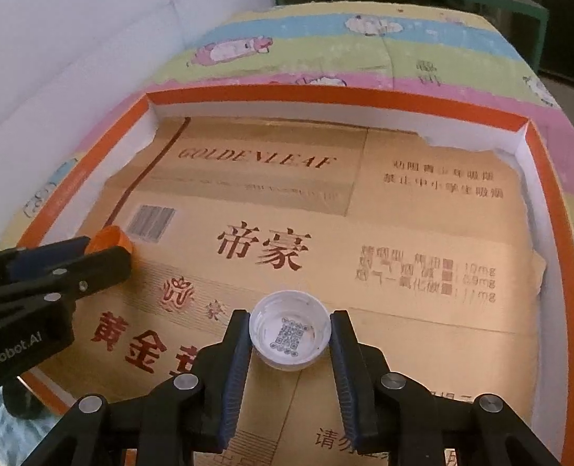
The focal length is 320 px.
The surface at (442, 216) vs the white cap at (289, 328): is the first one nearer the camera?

no

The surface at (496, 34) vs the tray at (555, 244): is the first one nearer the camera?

no

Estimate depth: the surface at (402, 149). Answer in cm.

Estimated at 19.5 cm.

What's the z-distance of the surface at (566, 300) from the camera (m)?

It's roughly 0.099 m from the lens.

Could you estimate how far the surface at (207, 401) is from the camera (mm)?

Roughly 69 mm.

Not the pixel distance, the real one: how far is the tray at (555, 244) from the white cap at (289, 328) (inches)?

They're about 5.2 in apart.

